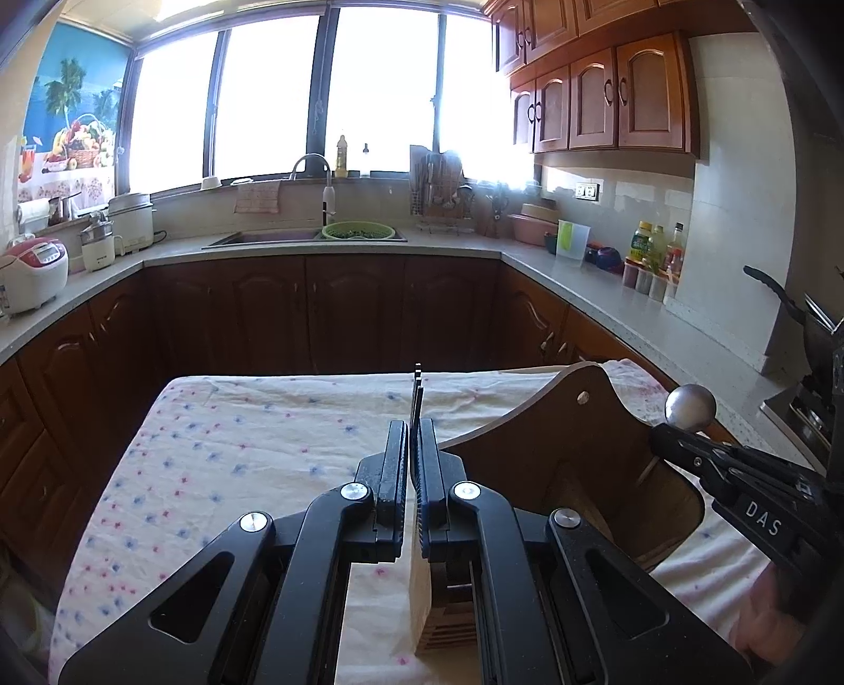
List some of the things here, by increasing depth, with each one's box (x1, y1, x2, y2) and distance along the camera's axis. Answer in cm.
- wooden utensil holder: [409, 363, 704, 653], 13.9 cm
- clear plastic container: [649, 275, 668, 302], 76.9 cm
- clear plastic container: [636, 268, 653, 295], 81.2 cm
- yellow bottle: [647, 225, 667, 270], 86.0 cm
- clear plastic container: [622, 260, 639, 289], 86.1 cm
- yellow bottle: [628, 221, 653, 263], 93.4 cm
- clear plastic container: [556, 220, 591, 262], 101.5 cm
- green basin: [322, 221, 396, 240], 127.7 cm
- silver faucet: [290, 153, 336, 227], 135.1 cm
- pink towel: [234, 181, 280, 214], 139.5 cm
- yellow bottle: [335, 134, 348, 178], 142.5 cm

